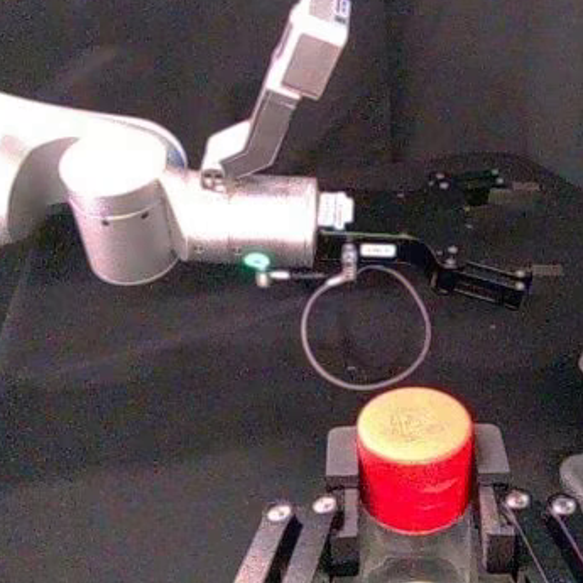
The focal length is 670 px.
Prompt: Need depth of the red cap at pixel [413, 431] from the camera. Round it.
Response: Approximately 6 in.

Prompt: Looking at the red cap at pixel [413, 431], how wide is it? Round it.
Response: 1 in wide.

